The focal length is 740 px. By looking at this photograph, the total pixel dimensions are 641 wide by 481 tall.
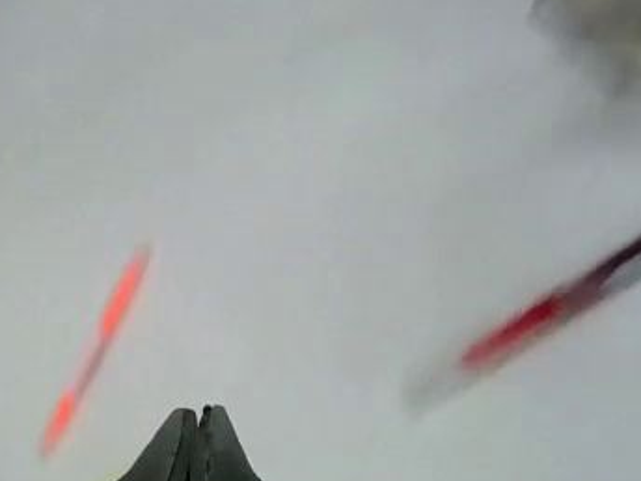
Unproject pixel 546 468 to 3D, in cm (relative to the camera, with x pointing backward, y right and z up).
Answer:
(-24.9, 7.5, -7.6)

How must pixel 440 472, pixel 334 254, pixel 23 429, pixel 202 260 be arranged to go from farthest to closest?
pixel 23 429, pixel 202 260, pixel 334 254, pixel 440 472

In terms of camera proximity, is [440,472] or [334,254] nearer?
[440,472]

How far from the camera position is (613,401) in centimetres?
24.2

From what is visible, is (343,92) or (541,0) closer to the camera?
(541,0)

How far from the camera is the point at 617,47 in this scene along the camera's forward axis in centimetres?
26.6

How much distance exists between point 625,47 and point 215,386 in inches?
8.51

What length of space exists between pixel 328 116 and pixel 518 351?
13.6 cm

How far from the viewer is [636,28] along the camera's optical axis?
0.261 meters

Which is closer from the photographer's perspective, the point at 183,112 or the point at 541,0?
the point at 541,0

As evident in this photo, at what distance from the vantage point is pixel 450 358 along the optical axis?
0.278 metres

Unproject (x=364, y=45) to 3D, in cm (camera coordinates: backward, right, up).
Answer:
(-33.2, 1.8, 8.3)

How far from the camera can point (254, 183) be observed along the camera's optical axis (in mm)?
357

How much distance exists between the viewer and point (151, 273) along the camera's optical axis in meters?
0.390

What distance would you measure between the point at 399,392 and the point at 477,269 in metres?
0.055

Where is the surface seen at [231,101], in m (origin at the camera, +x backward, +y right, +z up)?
(-0.377, -0.045, 0.069)

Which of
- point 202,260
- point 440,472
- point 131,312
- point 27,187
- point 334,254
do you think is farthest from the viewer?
point 27,187

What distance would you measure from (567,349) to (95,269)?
0.272m

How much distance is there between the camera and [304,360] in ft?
1.043

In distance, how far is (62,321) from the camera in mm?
433

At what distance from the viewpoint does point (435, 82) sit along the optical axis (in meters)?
0.307

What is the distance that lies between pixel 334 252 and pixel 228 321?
0.067 metres

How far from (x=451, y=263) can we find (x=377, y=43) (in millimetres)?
104
